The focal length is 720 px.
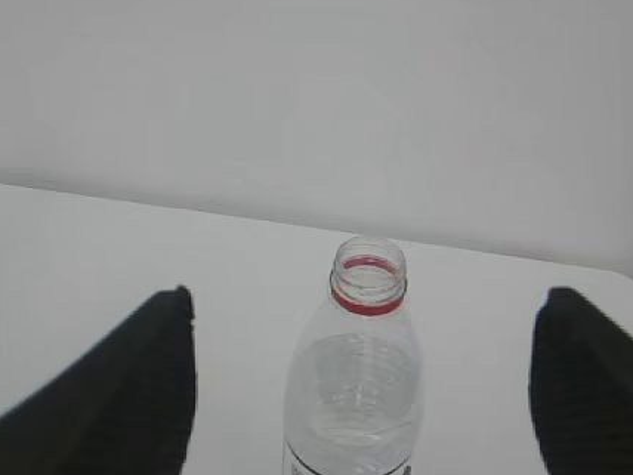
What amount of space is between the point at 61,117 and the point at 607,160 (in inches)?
18.23

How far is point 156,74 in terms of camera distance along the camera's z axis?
596 millimetres

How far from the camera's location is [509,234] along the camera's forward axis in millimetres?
633

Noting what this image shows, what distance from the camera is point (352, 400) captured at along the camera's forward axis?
1.026 feet

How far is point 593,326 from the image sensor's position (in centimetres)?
10.1

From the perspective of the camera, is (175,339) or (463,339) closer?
(175,339)

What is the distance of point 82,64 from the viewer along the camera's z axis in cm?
60.4

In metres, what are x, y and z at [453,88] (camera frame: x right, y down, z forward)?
(0.106, -0.116, 0.549)

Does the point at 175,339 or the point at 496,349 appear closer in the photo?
the point at 175,339

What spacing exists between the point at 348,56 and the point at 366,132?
0.070m

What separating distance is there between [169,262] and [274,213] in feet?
0.358

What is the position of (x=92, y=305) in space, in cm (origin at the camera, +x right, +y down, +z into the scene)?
(-16.8, 5.0, 57.1)

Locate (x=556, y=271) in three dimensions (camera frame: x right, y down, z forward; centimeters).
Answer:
(20.9, 3.0, 62.6)

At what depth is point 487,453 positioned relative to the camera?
483 mm

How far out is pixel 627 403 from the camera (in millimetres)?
85

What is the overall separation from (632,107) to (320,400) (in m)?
0.360

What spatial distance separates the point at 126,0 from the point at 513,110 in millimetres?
311

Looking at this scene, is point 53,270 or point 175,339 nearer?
point 175,339

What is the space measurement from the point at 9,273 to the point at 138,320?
1.747 ft

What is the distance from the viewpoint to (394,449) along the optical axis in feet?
1.054

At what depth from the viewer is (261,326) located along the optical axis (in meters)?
0.561
